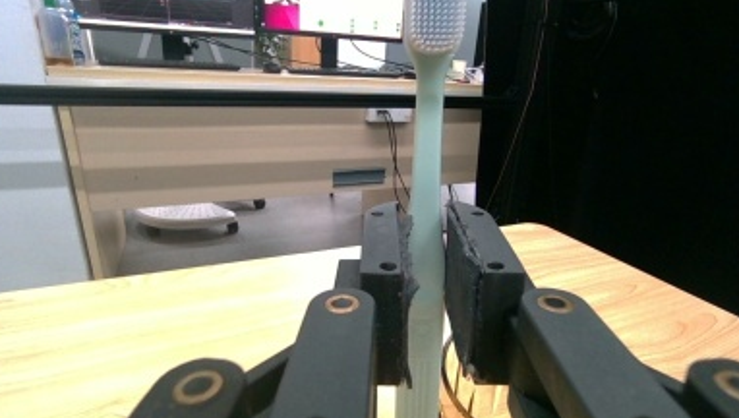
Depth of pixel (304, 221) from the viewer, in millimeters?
about 2197 mm
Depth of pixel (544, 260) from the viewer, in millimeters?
about 473 mm
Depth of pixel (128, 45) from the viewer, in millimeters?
about 1705 mm
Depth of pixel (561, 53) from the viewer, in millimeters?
about 1339 mm
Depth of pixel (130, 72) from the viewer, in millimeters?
about 1225 mm
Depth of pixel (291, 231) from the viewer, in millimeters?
about 2076 mm
